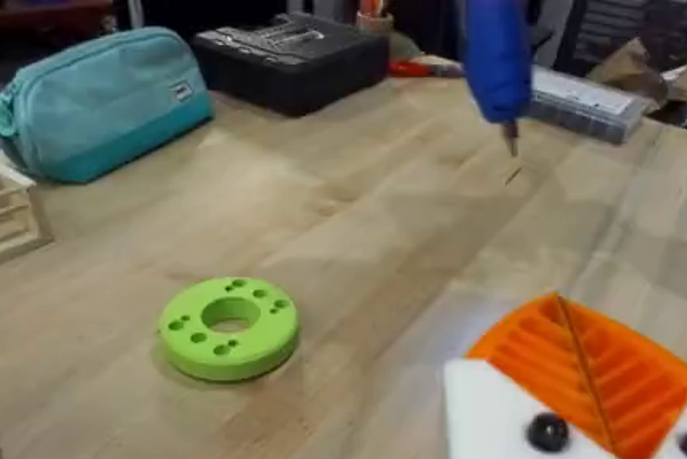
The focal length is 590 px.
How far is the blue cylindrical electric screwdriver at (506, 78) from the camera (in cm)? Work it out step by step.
Real span ≈ 4.0 cm
Opposite edges: (467, 78), (530, 78)
Span in the image = 530 − 467 = 63 px
Distance from the camera = focal length × real span / span in the image = 590 × 4.0 / 63 = 37.5 cm
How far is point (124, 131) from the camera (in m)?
0.561
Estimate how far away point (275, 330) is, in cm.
38.3
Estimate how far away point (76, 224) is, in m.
0.483
